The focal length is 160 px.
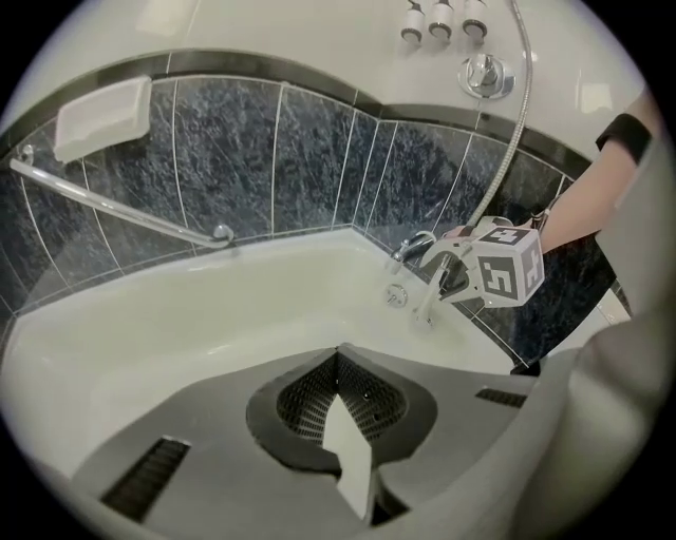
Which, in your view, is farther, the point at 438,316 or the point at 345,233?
the point at 345,233

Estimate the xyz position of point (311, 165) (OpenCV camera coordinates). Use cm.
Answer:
(-6.9, -29.6, 41.3)

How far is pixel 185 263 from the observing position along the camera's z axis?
1.113ft

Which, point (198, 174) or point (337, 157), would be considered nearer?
point (198, 174)

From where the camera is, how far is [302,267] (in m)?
0.490

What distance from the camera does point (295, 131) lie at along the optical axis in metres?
0.328

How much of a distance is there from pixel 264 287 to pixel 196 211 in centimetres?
27.5

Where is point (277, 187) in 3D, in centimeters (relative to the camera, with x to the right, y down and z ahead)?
(-15.8, -22.1, 39.8)

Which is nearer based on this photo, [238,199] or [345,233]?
[238,199]

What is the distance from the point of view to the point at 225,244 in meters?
0.354

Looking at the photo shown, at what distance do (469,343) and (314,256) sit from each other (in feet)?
1.688

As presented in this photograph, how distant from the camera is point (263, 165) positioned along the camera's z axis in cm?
34.1

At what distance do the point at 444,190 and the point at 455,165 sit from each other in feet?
0.238

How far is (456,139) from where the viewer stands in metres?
0.276

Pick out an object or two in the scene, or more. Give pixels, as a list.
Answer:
- white handle [430, 301]
- chrome grab rail [116, 206]
- white cushion [100, 116]
- wall mixer [482, 75]
- hose [519, 136]

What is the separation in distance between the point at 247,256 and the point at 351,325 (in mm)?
451

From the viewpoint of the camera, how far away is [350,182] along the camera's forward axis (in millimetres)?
532

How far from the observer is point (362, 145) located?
45.8cm
